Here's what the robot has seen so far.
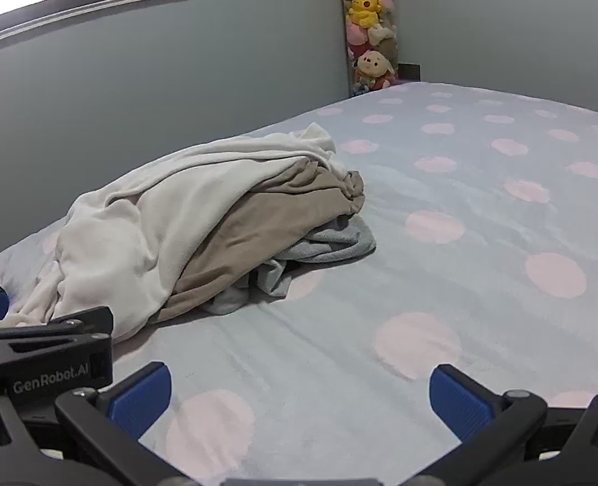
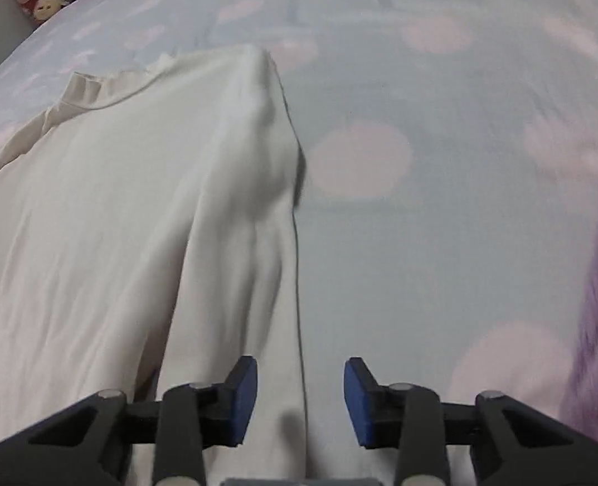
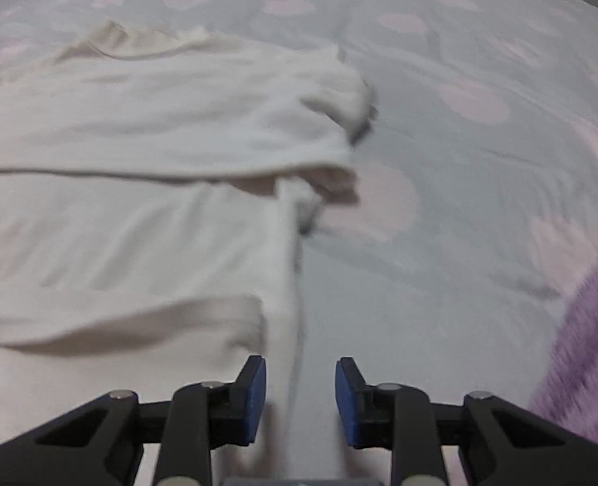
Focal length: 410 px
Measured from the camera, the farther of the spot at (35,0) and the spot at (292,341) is the spot at (35,0).
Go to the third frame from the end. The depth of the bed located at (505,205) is 48.8 cm.
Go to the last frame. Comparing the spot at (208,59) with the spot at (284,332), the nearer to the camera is the spot at (284,332).
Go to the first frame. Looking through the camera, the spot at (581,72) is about 136.9 cm away.
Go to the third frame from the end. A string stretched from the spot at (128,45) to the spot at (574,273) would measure 148.4 cm.
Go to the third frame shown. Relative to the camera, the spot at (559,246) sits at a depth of 26.2 cm.
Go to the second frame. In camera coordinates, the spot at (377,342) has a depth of 20.1 cm.
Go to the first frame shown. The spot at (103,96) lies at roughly 128.4 cm from the camera.
